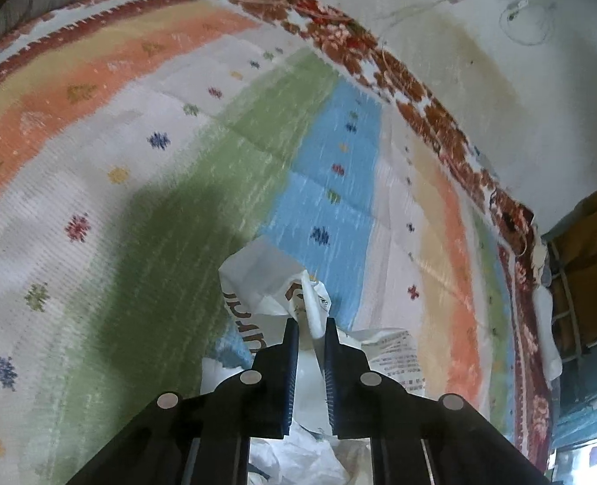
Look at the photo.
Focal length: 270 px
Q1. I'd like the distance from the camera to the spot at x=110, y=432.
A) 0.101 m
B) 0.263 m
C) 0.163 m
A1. A

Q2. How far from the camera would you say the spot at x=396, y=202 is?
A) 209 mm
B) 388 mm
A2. B

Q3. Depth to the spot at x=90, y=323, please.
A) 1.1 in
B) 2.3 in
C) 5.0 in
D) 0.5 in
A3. C

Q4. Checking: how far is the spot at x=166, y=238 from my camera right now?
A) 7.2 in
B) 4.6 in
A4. A

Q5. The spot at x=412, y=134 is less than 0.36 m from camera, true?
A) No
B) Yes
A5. A

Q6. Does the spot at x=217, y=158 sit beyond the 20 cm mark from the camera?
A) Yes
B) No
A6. A

